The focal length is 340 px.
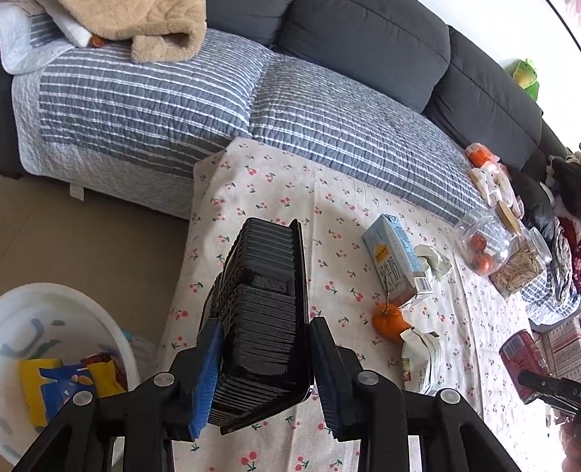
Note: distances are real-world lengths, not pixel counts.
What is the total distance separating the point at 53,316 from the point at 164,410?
29.3 centimetres

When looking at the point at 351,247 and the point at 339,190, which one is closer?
the point at 351,247

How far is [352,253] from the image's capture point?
1.203 feet

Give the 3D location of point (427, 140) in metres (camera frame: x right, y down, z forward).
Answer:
(0.382, -0.267, 0.682)

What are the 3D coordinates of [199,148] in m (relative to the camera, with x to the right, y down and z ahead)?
(-0.154, -0.154, 0.454)

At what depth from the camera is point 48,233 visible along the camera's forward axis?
1.651ft

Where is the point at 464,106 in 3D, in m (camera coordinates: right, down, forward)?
(0.678, -0.505, 0.844)

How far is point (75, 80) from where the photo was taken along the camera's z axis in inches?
13.74

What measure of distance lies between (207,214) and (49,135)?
463 millimetres

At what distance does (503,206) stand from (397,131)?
0.968 ft

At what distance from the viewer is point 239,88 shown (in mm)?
461

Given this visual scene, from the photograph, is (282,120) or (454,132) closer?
(282,120)

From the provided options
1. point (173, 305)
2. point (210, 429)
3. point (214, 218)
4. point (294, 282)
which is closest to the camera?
point (294, 282)

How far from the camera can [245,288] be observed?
0.363 ft

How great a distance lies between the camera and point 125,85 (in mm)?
376

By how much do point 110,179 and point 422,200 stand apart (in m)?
0.66

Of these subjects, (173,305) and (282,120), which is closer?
(173,305)

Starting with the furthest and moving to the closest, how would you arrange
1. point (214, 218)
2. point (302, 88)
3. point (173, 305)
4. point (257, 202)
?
1. point (302, 88)
2. point (257, 202)
3. point (214, 218)
4. point (173, 305)

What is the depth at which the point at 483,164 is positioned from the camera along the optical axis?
2.560 feet

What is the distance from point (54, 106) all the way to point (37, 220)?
32.0 centimetres

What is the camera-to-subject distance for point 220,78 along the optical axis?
0.44 metres

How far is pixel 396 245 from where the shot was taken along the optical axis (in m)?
0.34

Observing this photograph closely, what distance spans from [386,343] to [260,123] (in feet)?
1.28
